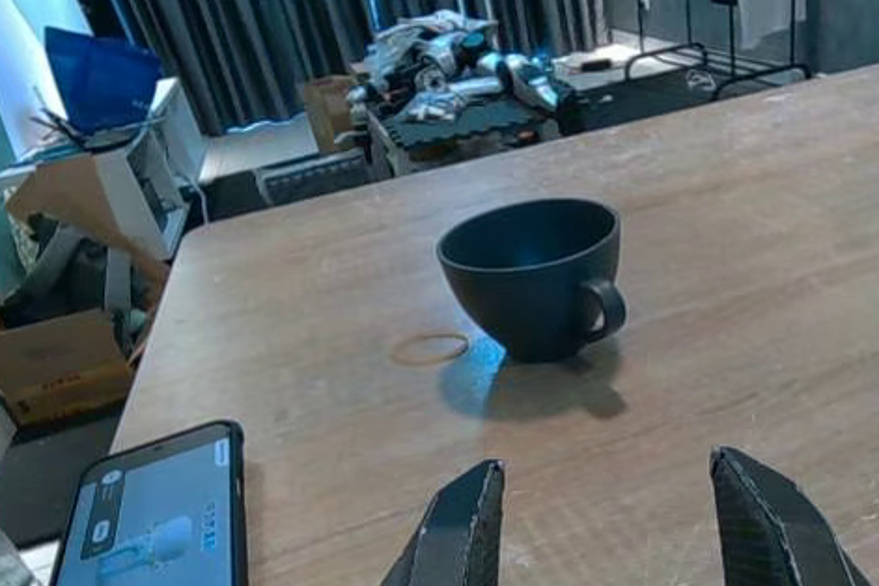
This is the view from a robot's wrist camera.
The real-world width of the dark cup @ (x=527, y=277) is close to 0.09 meters.
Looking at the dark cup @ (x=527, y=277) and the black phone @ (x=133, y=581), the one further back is the dark cup.
